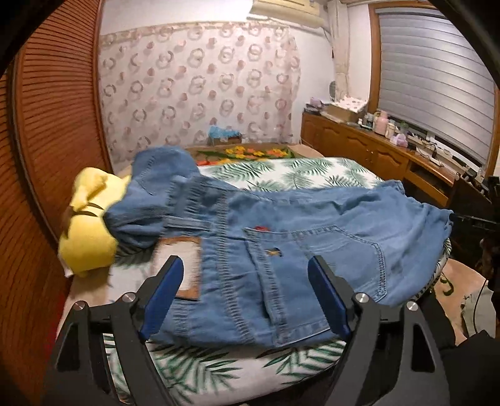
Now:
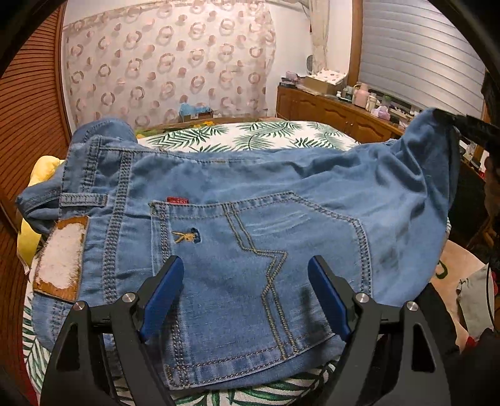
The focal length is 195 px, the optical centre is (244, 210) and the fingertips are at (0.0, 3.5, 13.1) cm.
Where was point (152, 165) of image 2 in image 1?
[241, 202]
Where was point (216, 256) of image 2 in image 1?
[293, 265]
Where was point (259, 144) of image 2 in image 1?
[302, 182]
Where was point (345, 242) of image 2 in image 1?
[369, 257]
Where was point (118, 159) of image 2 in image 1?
[217, 195]
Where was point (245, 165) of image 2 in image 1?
[301, 203]
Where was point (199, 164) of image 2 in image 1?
[270, 202]
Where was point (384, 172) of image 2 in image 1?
[396, 208]
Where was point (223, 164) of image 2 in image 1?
[286, 202]
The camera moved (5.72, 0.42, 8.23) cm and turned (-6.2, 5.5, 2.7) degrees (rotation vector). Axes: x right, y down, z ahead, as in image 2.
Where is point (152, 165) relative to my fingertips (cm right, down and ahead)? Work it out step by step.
Match in image 1: (241, 202)
Lens distortion: too large to triangulate
Estimated depth: about 16.4 cm
Right of the camera: about -8.6 cm
Down from the camera: about -4.1 cm
From the fingertips = (right, down, depth) - fingertips = (-8.6, -4.1, 16.4) - (0.0, 3.5, 13.1) = (-8.6, -7.6, 3.3) cm
Would closing now pinch that exact spot? no
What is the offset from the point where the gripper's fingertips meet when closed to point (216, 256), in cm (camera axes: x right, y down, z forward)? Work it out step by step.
Match in image 1: (293, 265)
Lens distortion: too large to triangulate
Estimated depth: about 13.2 cm
Right of the camera = (x - centre x) * depth / focal length = (216 - 244) * 13.2 / 195 = -1.9 cm
Down from the camera = (y - centre y) * depth / focal length = (256 - 210) * 13.2 / 195 = 3.1 cm
From the fingertips = (right, down, depth) - fingertips = (-1.9, 3.1, 13.2) - (0.0, 3.5, 13.1) = (-1.9, -0.4, 0.1) cm
Would closing now pinch that exact spot? yes
